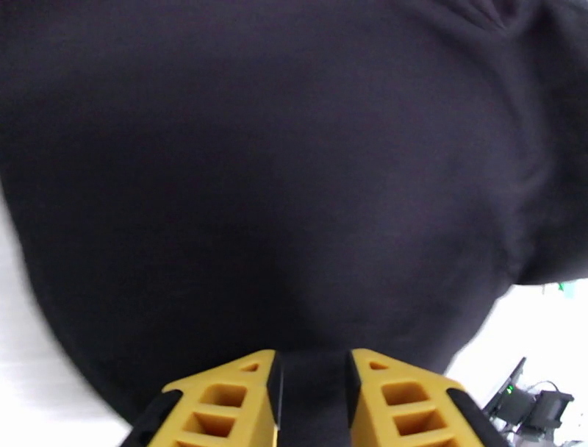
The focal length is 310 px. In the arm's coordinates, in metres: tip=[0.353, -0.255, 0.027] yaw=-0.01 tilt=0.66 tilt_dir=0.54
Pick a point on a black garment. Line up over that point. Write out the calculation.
Black garment: pixel (307, 179)
Spot straight below the gripper: (291, 349)
Gap right in the image ~ 0.004 m
Gap up in the image ~ 0.058 m
Image right, in the arm's axes = (cos(yaw), sin(yaw)) = (cos(-0.01), sin(-0.01)) = (1.000, -0.010)
Image up, in the arm's axes = (-sin(yaw), cos(yaw)) = (0.010, 1.000)
Move = gap right * image right + gap up * image up = 0.004 * (1.000, -0.010) + 0.058 * (0.010, 1.000) = (0.005, 0.058) m
Target = tip + move = (0.353, -0.255) + (0.005, 0.058) = (0.358, -0.197) m
Length of the move = sqrt(0.005**2 + 0.058**2) = 0.058 m
Lined up to begin with (within 0.02 m)? 0.058 >= 0.02, so no
